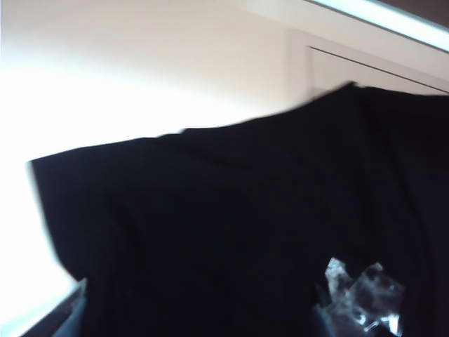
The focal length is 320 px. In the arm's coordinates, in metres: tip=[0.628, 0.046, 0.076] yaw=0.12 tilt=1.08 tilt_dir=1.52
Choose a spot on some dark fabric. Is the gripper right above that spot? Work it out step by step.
Dark fabric: pixel (200, 232)
Going straight down, the gripper lands at: (183, 308)
Error right in the image ~ 0.003 m
Error up in the image ~ 0.028 m
Image right, in the arm's axes = (cos(yaw), sin(yaw)) = (cos(0.12), sin(0.12)) = (0.993, 0.120)
Image up, in the arm's axes = (-sin(yaw), cos(yaw)) = (-0.120, 0.993)
Move = error right * image right + error up * image up = 0.003 * (0.993, 0.120) + 0.028 * (-0.120, 0.993) = (0.000, 0.028) m
New position = tip + move = (0.628, 0.046) + (0.000, 0.028) = (0.628, 0.074) m
Length of the move = sqrt(0.000**2 + 0.028**2) = 0.028 m
Lined up (within 0.02 m)? 0.028 >= 0.02, so no
